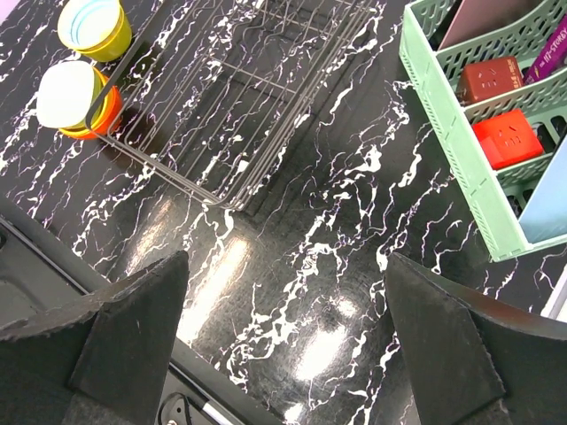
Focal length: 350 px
I want to know how far the green organiser at (443, 133) is from the spot at (328, 145). (in cm) Reply in plain English. (Use 'missing' if it's out of view.) distance from the green organiser at (443, 133) to the spot at (328, 145) is roughly 15.3 cm
Along the viewing direction, how far away is the spot at (89, 115)? (in cm) Reply in plain English. Measured from the camera, the spot at (89, 115) is 45.9 cm away.
